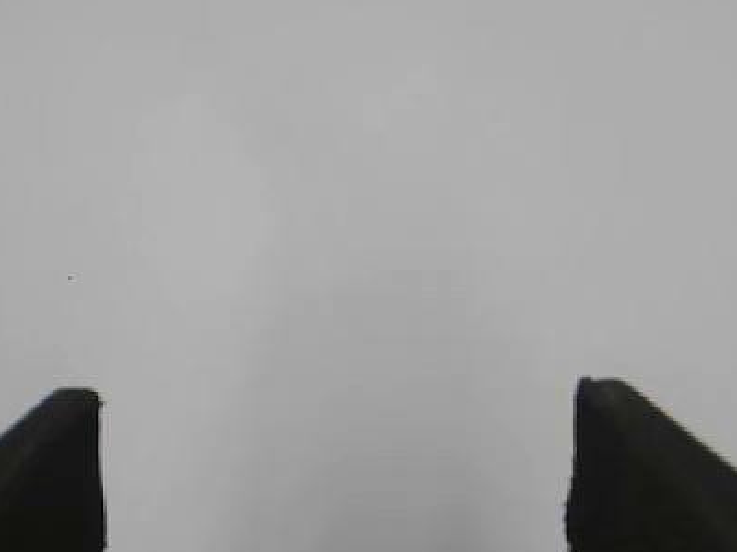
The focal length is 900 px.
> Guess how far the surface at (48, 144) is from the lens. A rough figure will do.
0.43 m
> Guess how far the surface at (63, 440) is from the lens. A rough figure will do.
0.10 m
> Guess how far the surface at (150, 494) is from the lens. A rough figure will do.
0.34 m
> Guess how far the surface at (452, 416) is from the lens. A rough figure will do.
0.37 m
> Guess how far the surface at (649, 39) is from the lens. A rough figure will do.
0.53 m
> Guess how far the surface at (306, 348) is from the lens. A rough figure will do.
0.38 m
